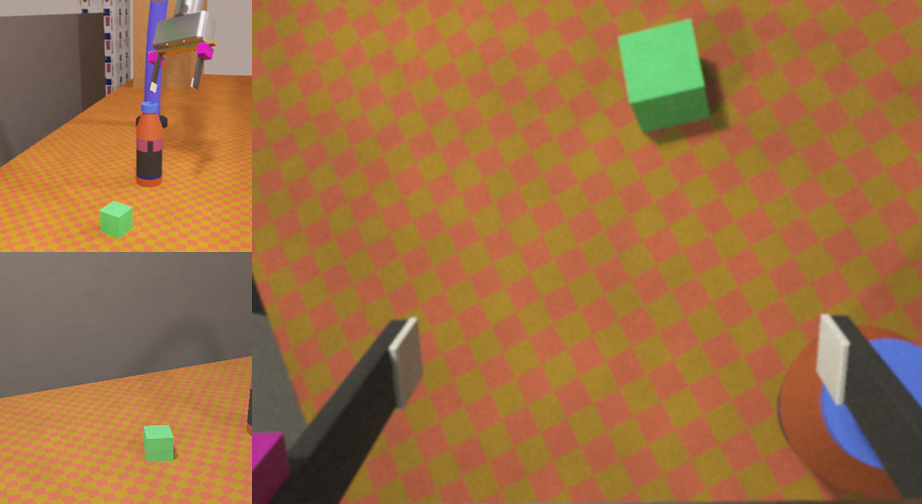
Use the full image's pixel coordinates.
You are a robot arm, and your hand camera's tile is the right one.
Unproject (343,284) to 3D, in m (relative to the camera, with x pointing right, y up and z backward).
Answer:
(-0.127, -0.017, -0.379)

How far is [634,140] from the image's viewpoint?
14.06 inches

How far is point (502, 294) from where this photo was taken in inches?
14.00

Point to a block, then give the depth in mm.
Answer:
(665, 77), 323 mm

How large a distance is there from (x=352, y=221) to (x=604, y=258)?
14.1cm

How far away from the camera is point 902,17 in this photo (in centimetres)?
33.7

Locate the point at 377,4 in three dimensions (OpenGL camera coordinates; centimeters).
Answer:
(-12.0, 14.1, -41.5)

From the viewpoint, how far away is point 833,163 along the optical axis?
0.329 metres

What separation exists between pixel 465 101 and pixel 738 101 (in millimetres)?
145

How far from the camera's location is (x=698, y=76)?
0.319 m

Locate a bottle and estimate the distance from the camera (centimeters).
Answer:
[839,421], 16.4 centimeters

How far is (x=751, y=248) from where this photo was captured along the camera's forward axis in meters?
0.330

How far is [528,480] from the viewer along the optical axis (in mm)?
331

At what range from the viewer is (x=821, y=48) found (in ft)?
1.128
